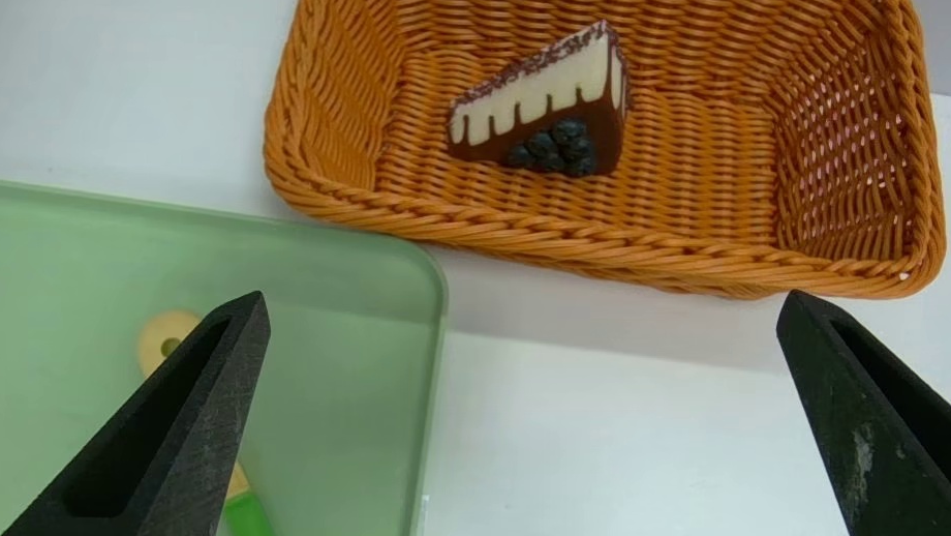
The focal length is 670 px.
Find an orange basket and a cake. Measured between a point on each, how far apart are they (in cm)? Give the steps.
Orange basket: pixel (768, 196), depth ≈ 37.4 cm
Cake: pixel (538, 118), depth ≈ 33.1 cm
Difference across the image ≈ 13.7 cm
Depth difference = 37.4 - 33.1 = 4.3 cm
Distance = sqrt(difference across the image^2 + depth difference^2) = sqrt(13.7^2 + 4.3^2) = 14.4 cm
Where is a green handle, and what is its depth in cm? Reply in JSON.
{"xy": [244, 511], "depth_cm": 29.7}
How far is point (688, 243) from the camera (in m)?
0.277
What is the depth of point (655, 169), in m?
0.378
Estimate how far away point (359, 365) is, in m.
0.337
